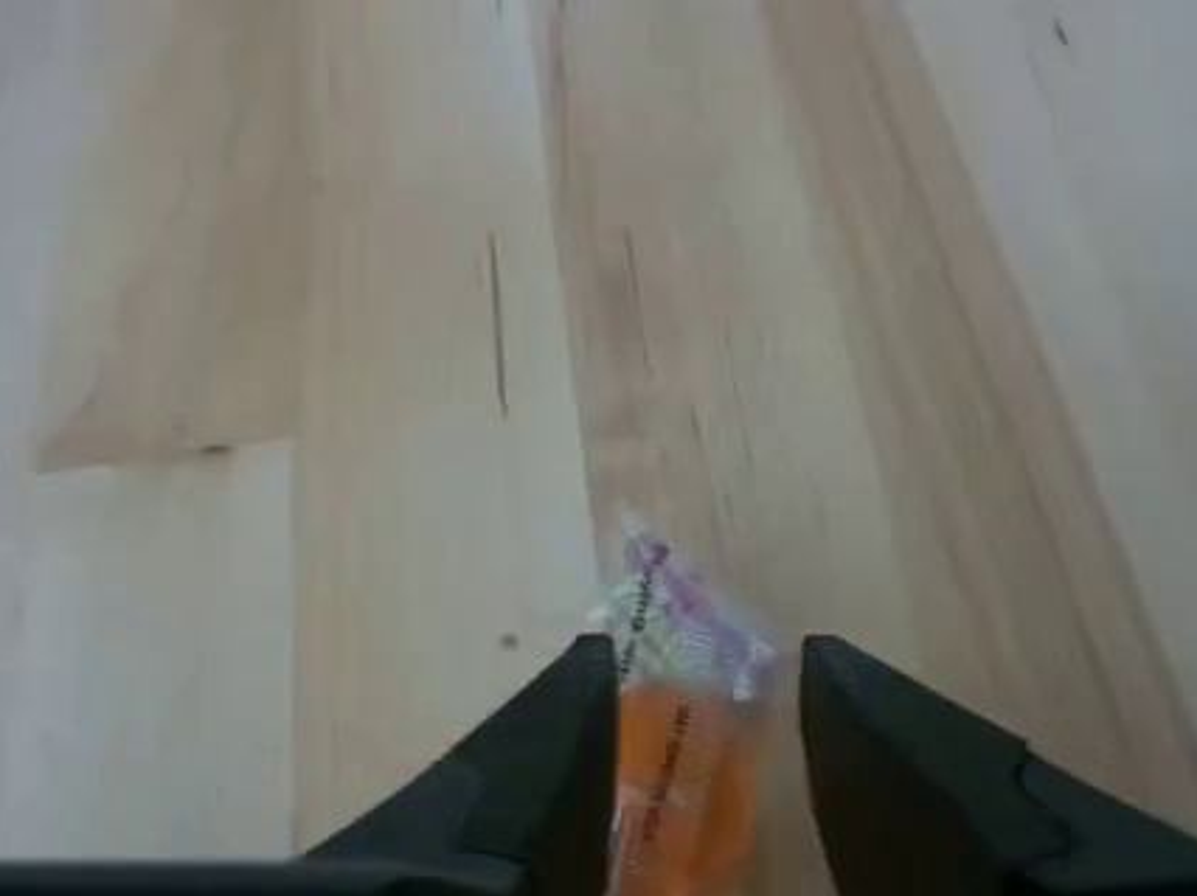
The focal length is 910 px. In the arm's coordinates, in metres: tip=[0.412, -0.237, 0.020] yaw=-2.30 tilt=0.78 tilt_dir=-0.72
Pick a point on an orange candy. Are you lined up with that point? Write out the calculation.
Orange candy: at (672, 787)
Going straight down, the gripper lands at: (706, 700)
Error right in the picture ≈ -0.005 m
Error up in the picture ≈ -0.011 m
Picture right, in the arm's axes = (cos(yaw), sin(yaw)) = (cos(-2.30), sin(-2.30)) = (-0.666, -0.746)
Picture up, in the arm's axes = (-sin(yaw), cos(yaw)) = (0.746, -0.666)
Move = error right × picture right + error up × picture up = -0.005 × (-0.666, -0.746) + (-0.011) × (0.746, -0.666) = (-0.005, 0.011) m
Target = tip + move = (0.412, -0.237) + (-0.005, 0.011) = (0.407, -0.226) m
Distance to move = √((-0.005)² + 0.011²) = 0.012 m
Lined up (within 0.02 m)? 0.012 < 0.02, so yes
